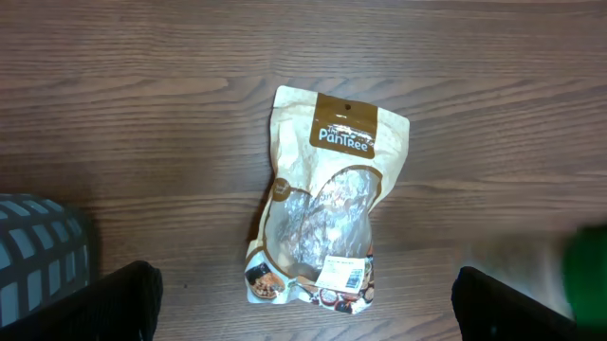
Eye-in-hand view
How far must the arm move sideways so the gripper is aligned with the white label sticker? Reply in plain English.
The arm's lateral step to align the jaws with the white label sticker is 3.5cm right.

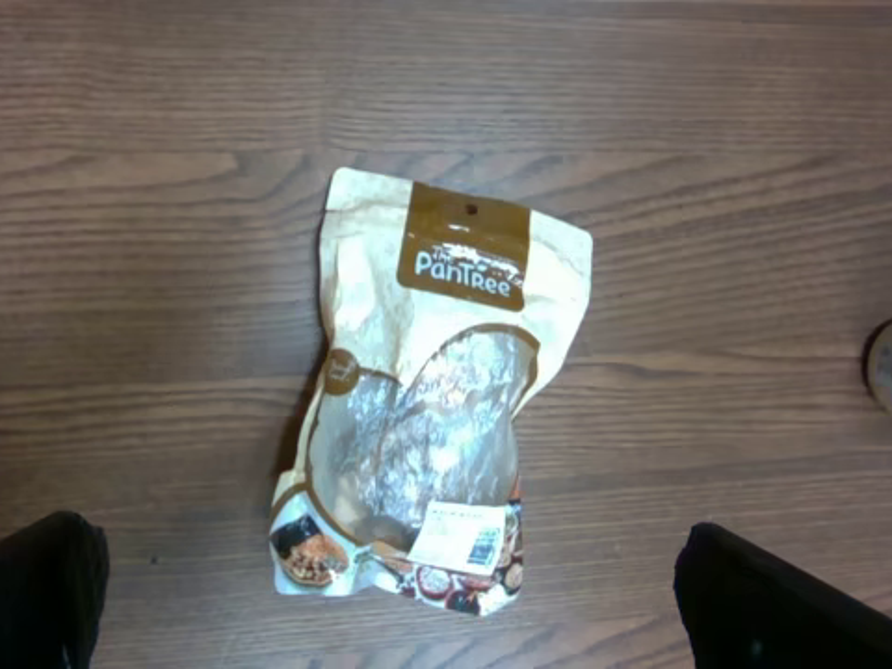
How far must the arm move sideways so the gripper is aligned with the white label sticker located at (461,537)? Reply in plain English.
The arm's lateral step to align the jaws with the white label sticker located at (461,537) is 3.8cm right.

